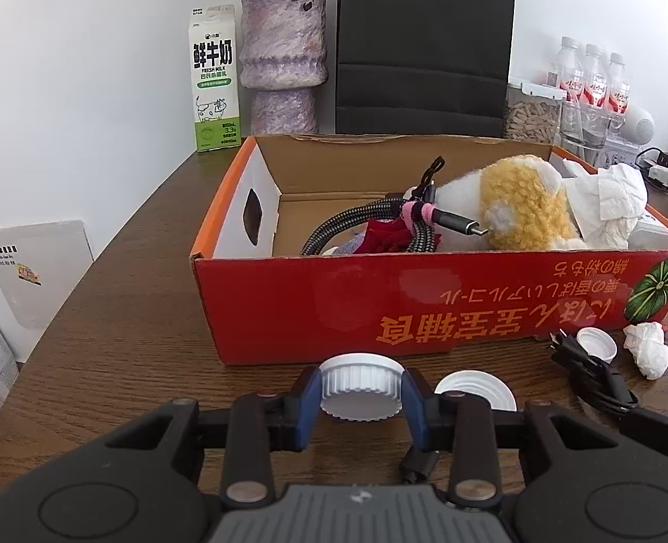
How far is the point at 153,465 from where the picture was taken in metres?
0.063

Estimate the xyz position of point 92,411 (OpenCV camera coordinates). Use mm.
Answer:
(-139, 78, 182)

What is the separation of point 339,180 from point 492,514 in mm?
364

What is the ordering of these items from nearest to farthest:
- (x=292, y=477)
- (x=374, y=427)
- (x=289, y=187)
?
1. (x=292, y=477)
2. (x=374, y=427)
3. (x=289, y=187)

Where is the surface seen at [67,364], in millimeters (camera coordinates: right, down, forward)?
(-178, 59, 210)

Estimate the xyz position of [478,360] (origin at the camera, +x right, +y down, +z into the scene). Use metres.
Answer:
(0.084, 0.052, 0.213)

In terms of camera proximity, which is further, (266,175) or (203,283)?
(266,175)

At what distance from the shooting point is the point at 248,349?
0.670 ft

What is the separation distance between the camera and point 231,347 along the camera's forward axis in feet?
0.664

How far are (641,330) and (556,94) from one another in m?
0.474

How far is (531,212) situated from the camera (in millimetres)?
207

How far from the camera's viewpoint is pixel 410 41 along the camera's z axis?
1.582 feet

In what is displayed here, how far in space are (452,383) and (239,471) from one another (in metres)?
0.140

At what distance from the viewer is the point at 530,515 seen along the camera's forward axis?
0.047m

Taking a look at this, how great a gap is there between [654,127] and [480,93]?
0.506 meters

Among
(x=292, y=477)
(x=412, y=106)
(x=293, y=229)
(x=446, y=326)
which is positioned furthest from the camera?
(x=412, y=106)

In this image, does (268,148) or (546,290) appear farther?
(268,148)

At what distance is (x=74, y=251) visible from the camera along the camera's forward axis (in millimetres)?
796

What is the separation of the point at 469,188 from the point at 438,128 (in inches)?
14.12

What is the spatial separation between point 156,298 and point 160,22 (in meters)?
0.567

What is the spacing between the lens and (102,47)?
1.817ft

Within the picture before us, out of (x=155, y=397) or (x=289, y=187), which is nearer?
(x=155, y=397)

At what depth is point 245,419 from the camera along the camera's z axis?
0.086 m
